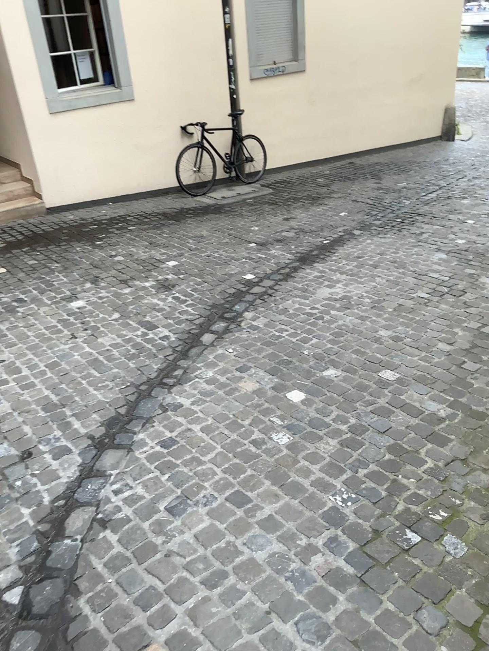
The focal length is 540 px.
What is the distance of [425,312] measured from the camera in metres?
3.74

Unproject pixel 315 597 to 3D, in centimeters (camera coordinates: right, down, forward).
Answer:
(23, 89, 173)

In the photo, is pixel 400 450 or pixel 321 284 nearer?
pixel 400 450

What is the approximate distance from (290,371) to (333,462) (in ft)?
2.80

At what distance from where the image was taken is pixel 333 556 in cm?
187

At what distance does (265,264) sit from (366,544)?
10.2 ft

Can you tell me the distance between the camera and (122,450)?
8.33 ft

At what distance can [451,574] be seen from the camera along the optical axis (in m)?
1.78

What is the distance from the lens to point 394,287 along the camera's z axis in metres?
4.21

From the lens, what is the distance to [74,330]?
12.3ft

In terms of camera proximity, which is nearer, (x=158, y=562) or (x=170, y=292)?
(x=158, y=562)

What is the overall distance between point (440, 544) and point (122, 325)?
2562 mm

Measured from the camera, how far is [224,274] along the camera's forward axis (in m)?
4.60

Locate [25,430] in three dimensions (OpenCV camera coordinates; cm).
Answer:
(-109, 56, 271)

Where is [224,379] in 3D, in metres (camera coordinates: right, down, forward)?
(-0.11, 0.35, 3.10)

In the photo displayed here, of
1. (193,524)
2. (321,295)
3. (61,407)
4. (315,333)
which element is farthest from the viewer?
(321,295)

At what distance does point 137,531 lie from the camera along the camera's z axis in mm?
2057

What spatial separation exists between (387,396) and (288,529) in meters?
1.07

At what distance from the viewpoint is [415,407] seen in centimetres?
272

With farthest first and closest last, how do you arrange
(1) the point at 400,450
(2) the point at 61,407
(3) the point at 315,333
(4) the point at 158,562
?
1. (3) the point at 315,333
2. (2) the point at 61,407
3. (1) the point at 400,450
4. (4) the point at 158,562

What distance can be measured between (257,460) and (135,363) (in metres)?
1.22

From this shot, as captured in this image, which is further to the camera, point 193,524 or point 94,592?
point 193,524

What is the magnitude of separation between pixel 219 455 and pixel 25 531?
842 millimetres
